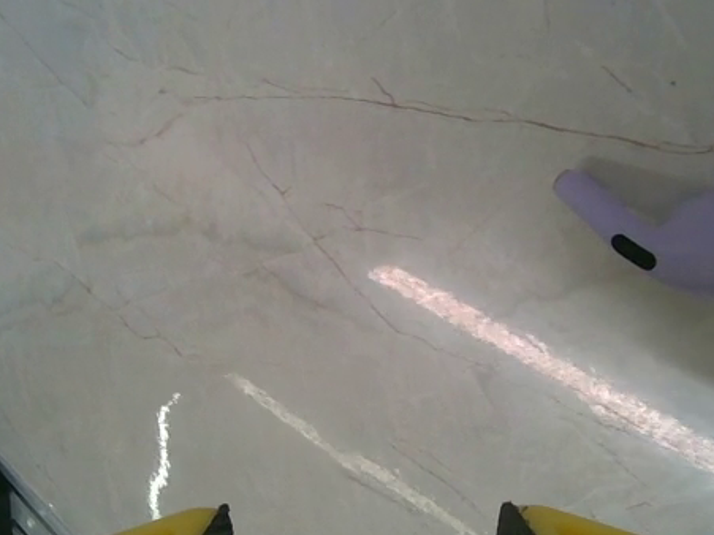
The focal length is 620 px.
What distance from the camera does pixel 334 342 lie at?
0.159 m

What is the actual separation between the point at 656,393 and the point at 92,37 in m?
0.178

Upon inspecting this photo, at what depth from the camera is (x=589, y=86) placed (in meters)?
0.108

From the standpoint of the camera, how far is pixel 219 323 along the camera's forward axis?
185mm

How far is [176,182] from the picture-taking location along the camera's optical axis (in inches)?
7.11

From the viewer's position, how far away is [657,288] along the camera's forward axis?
109mm

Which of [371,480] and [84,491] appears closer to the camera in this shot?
[371,480]

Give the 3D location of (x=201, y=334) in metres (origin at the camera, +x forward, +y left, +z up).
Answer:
(0.192, 0.048, -0.021)

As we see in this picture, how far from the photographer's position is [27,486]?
0.317m

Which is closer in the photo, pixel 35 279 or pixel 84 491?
pixel 35 279

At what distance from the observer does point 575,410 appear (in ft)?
0.407

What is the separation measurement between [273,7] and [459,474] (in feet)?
0.383

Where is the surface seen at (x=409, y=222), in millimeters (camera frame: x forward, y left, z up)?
(137, -11, 10)

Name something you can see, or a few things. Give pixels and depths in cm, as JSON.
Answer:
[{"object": "pale marbled table", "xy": [171, 162], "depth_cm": 18.0}, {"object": "loose earbud", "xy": [662, 233], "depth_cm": 9.7}]

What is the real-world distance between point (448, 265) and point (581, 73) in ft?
0.149

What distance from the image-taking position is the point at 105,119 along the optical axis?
0.634 ft

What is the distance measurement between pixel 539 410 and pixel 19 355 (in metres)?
0.243

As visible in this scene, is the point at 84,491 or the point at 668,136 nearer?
the point at 668,136
